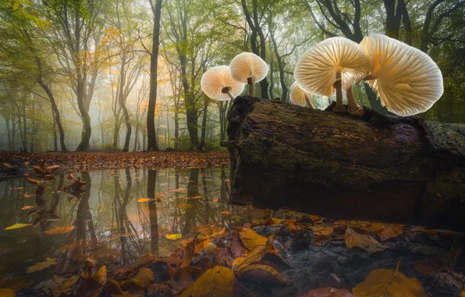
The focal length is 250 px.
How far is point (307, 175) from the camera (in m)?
0.221
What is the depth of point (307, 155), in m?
0.227
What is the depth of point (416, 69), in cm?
24.7
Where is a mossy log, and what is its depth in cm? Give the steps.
Position in the image: (347, 165)
Edges: (223, 144), (464, 181)
Span in pixels = sqrt((464 - 223)**2 + (181 - 144)**2) = 244 px
Real span ~ 21.8 cm
Depth = focal length * real span / span in pixels = 250 * 21.8 / 244 = 22.3 cm
